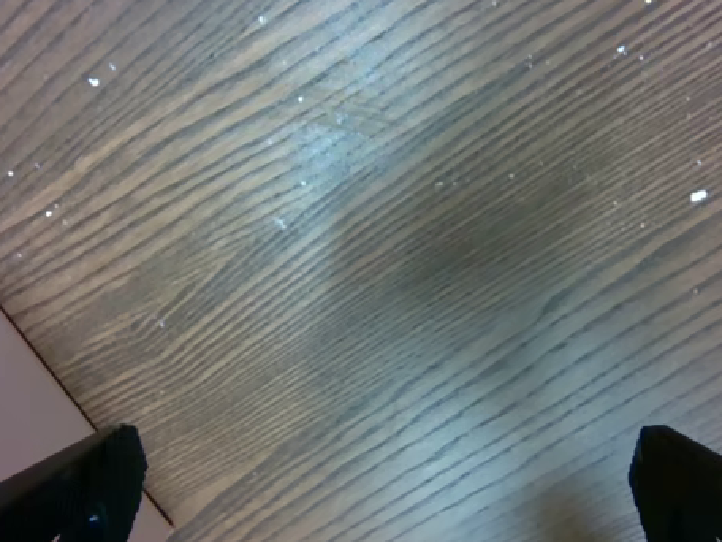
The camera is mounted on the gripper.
**So how far is the spot at pixel (596,332) from the spot at pixel (130,314), in millimeters? Write numbers in words.**
two hundred twenty millimetres

**What's the camera depth reading for the spot at pixel (108,168), in millimeters? Write numbers in words.**
two hundred thirty-three millimetres

**Depth reading at the spot at pixel (130,314), in millimeters? Write numbers in words.**
two hundred fifty-one millimetres

**Less than 600 millimetres from the camera: is that where the spot at pixel (334,393) is?**
yep

